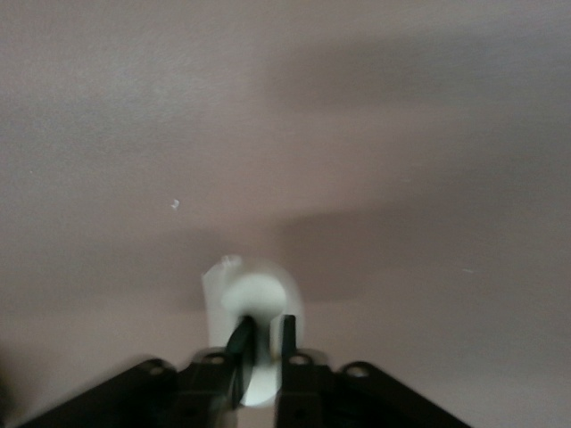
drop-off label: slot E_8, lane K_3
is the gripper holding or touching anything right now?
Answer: It seems to have a blurry whitish rounded object at its black fingers, though the blur makes it hard to tell how firmly it's held.
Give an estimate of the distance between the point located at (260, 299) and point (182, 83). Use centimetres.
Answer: 12.5
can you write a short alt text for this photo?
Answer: A blurry close-up of a black gripper at a pale rounded object, against a plain greyish-brown surface.
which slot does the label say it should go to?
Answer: The label says slot E_8.
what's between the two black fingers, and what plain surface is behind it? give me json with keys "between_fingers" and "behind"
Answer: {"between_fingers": "blurry whitish rounded object", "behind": "plain greyish-brown surface"}
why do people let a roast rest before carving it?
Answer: Resting lets the juices settle back into the meat, so less runs out when you cut it.
